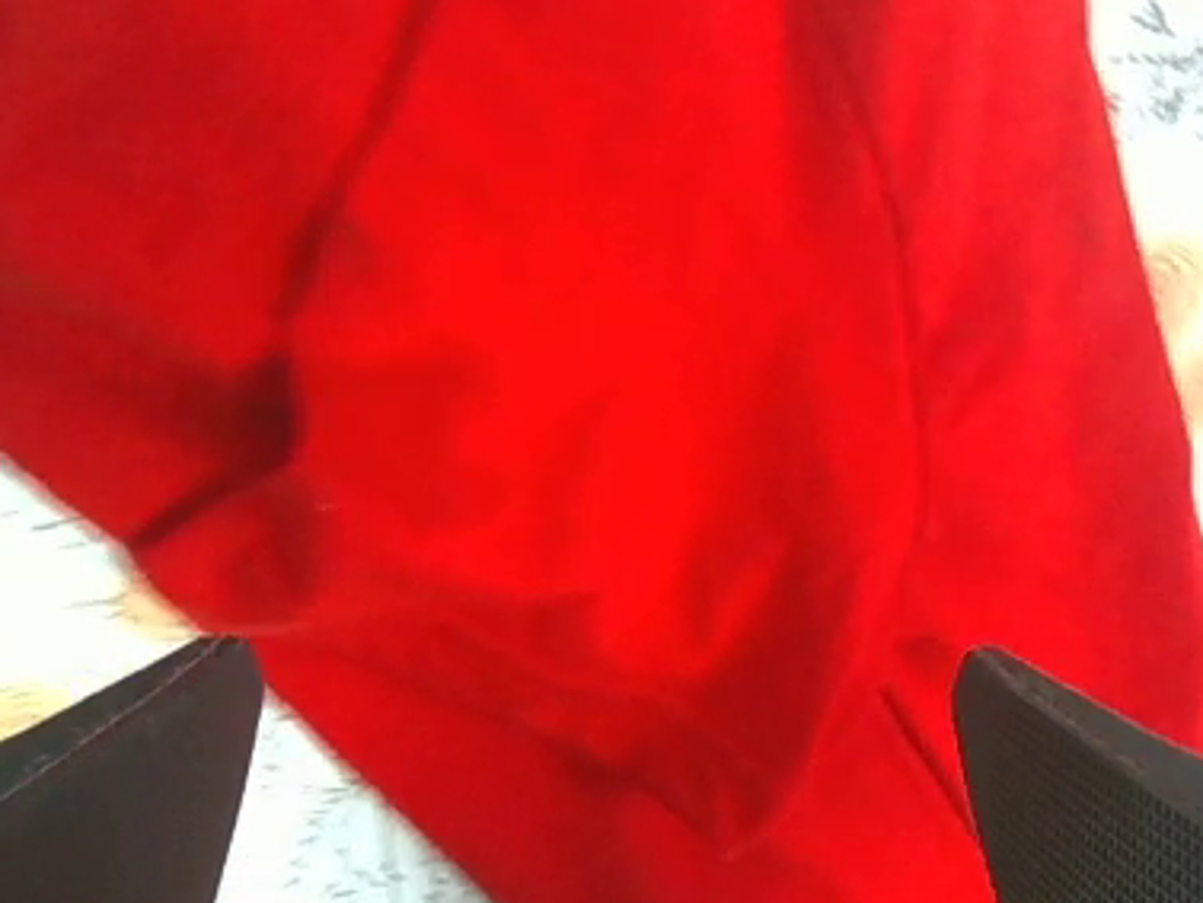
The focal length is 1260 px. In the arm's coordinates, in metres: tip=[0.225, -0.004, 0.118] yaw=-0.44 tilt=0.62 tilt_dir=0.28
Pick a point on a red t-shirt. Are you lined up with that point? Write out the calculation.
Red t-shirt: pixel (499, 193)
Where the gripper would land if lowered straight down: (357, 408)
Error right in the image ≈ 0.031 m
Error up in the image ≈ 0.033 m
Image right, in the arm's axes = (cos(yaw), sin(yaw)) = (cos(-0.44), sin(-0.44)) = (0.905, -0.426)
Image up, in the arm's axes = (-sin(yaw), cos(yaw)) = (0.426, 0.905)
Move = error right * image right + error up * image up = 0.031 * (0.905, -0.426) + 0.033 * (0.426, 0.905) = (0.042, 0.017) m
Goal = tip + move = (0.225, -0.004) + (0.042, 0.017) = (0.267, 0.013) m
Length of the move = sqrt(0.042^2 + 0.017^2) = 0.045 m
Lined up (within 0.02 m)? 0.045 >= 0.02, so no
